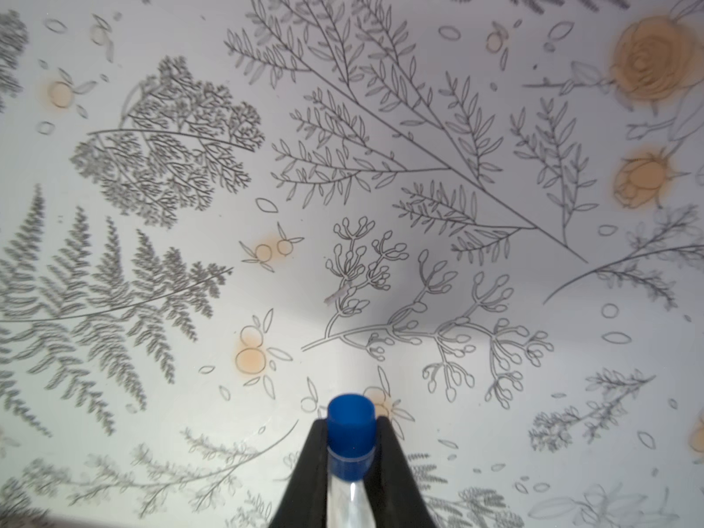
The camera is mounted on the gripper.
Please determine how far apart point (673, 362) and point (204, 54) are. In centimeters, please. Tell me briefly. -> Close to 21.7 centimeters.
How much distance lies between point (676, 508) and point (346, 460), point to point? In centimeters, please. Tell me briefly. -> Estimated: 15.8 centimeters.
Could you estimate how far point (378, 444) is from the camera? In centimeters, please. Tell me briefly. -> Approximately 8.0 centimeters.
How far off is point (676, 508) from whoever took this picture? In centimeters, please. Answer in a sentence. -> The depth is 13.0 centimeters.
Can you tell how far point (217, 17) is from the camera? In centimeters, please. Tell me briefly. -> About 10.8 centimeters from the camera.
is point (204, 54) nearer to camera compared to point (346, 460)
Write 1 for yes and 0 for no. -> 0
